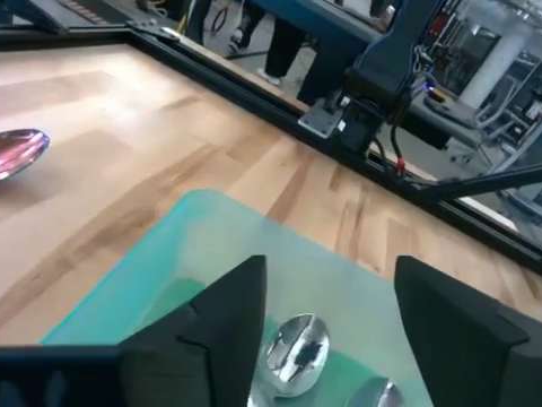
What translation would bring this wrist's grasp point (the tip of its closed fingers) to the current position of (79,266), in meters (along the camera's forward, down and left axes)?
(0.120, 0.018, 0.134)

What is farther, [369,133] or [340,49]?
[340,49]

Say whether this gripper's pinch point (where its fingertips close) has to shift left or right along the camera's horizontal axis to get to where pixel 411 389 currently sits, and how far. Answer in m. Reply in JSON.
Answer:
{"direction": "right", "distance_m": 0.081}

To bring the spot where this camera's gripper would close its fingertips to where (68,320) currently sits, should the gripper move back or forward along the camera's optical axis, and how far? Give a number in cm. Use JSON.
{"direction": "forward", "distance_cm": 9.1}

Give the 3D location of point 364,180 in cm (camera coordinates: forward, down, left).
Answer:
(52.0, -3.3, -13.5)

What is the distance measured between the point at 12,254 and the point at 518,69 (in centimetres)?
485.5

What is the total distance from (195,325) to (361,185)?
457 millimetres

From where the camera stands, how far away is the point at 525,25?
144.43 inches

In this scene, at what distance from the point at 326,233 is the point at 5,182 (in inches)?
10.38

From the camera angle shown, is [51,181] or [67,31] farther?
[67,31]

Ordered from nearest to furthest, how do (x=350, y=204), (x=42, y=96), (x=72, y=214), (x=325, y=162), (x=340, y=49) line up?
(x=72, y=214), (x=42, y=96), (x=350, y=204), (x=325, y=162), (x=340, y=49)

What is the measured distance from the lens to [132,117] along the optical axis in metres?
0.39

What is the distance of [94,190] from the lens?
11.23 inches

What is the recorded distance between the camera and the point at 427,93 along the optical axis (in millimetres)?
1023

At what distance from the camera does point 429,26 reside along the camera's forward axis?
428mm

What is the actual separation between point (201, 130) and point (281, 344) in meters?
0.29

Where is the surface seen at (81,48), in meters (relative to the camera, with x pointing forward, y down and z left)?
(0.473, -0.193, 0.234)

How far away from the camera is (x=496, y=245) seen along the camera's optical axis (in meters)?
0.52

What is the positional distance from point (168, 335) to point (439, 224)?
516 mm

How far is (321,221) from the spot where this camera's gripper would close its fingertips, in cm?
27.8

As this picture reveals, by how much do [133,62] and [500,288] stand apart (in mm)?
559

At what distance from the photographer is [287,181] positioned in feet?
1.39

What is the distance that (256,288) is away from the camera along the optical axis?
8.8 centimetres

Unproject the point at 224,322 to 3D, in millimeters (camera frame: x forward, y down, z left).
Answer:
(67, 22, 8)

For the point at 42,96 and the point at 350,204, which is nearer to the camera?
the point at 42,96

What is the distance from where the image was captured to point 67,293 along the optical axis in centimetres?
21.1

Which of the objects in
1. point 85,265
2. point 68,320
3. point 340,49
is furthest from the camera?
point 340,49
